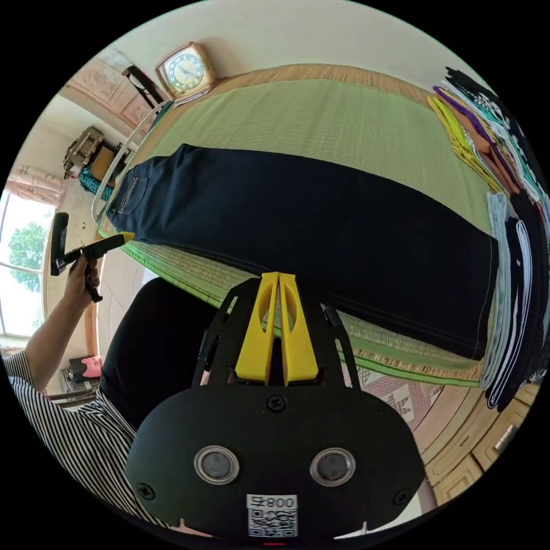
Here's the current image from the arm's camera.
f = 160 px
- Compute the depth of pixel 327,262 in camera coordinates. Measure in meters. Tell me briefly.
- About 0.266 m.
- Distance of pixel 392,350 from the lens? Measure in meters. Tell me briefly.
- About 0.222 m from the camera.
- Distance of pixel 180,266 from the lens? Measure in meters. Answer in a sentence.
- Pixel 180,266 sits about 0.361 m away.
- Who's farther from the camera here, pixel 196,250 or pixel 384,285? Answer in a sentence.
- My answer is pixel 196,250.
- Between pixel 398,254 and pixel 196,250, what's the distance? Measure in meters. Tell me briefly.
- 0.412 m
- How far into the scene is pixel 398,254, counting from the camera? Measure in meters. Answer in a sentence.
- It's roughly 0.237 m from the lens.
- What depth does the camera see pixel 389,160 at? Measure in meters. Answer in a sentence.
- It's about 0.265 m away.
